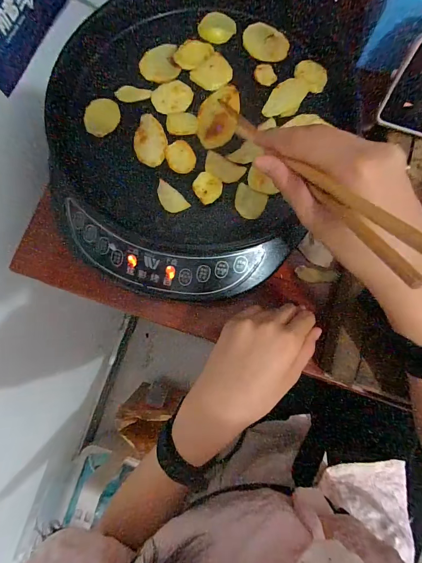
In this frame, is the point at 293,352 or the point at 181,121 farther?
the point at 181,121

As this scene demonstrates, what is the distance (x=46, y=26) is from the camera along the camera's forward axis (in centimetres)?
34.5

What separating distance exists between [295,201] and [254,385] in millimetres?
145

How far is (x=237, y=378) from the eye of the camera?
0.242 metres

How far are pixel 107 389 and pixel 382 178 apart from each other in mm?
1071

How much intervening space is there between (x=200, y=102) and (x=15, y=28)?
20.6cm

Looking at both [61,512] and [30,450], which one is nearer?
[30,450]

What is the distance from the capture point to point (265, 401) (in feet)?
0.794

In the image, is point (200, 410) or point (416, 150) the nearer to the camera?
point (200, 410)

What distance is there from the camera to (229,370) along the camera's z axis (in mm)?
246

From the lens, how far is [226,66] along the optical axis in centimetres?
33.9

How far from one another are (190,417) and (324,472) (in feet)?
0.993

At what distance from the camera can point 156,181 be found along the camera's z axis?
31.5 cm

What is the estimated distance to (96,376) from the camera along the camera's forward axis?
2.954 ft

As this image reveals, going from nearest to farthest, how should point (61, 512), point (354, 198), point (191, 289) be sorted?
point (354, 198), point (191, 289), point (61, 512)

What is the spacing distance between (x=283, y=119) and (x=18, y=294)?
0.444m

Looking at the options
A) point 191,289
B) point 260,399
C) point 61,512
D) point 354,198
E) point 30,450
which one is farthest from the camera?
point 61,512

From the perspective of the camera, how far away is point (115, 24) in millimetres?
338

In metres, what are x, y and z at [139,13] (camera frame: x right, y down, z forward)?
(-0.083, -0.312, 0.345)

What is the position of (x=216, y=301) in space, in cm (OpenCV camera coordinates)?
(0.5, 2.0, 31.0)

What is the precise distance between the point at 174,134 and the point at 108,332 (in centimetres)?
70.5

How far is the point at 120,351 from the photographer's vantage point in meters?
1.036

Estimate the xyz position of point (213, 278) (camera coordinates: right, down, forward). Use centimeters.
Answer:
(0.2, -0.2, 29.3)
